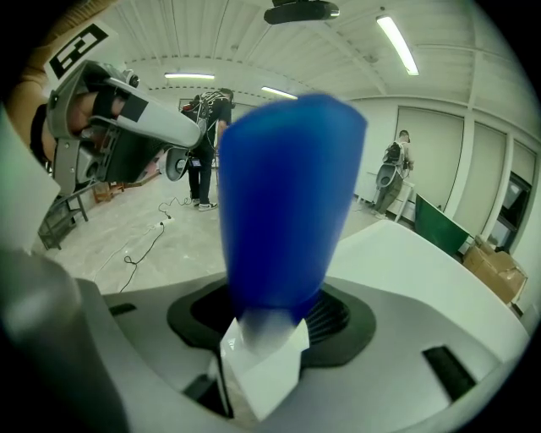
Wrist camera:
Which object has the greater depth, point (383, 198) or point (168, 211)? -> point (383, 198)
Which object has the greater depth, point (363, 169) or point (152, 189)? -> point (363, 169)
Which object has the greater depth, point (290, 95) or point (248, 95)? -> point (248, 95)
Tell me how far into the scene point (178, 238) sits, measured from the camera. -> 1.02 metres
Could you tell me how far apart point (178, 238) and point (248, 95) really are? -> 5.22 metres
